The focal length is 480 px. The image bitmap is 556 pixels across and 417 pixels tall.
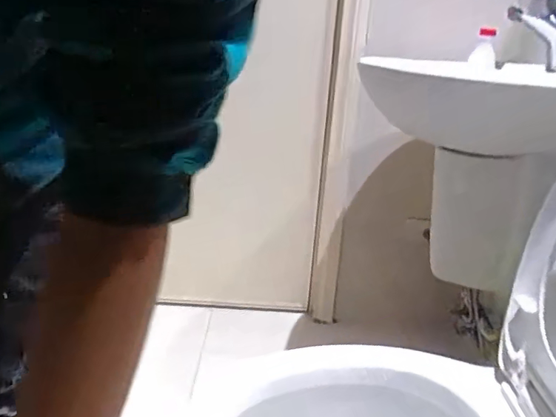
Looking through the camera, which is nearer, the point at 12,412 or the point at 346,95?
the point at 12,412

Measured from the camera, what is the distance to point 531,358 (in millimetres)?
551

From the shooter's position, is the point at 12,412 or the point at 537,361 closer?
the point at 12,412

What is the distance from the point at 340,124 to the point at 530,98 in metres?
0.550

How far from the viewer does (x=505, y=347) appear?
2.022 feet

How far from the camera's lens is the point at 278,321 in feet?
4.534

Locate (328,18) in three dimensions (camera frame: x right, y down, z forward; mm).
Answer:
(128, -478, 1207)

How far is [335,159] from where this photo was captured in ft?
4.168

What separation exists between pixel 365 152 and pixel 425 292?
19.64 inches

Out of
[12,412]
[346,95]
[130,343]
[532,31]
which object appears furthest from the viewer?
[346,95]

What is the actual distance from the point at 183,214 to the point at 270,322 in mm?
1148

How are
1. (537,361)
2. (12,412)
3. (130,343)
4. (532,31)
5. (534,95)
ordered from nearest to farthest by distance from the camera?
1. (130,343)
2. (12,412)
3. (537,361)
4. (534,95)
5. (532,31)

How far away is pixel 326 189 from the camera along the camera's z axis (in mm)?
1313

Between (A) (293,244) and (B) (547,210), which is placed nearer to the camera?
(B) (547,210)

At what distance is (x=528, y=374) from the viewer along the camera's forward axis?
21.78 inches

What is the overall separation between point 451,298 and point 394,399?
0.737 meters

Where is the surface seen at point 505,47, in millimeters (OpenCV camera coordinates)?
(436, -309, 902)

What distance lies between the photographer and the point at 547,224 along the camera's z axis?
559 mm

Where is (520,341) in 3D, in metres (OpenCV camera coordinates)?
(0.304, 0.167, 0.578)

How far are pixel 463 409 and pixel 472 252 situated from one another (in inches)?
16.71

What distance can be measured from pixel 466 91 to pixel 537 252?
0.456 metres

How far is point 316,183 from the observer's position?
4.370 feet

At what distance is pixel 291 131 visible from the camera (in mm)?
1297
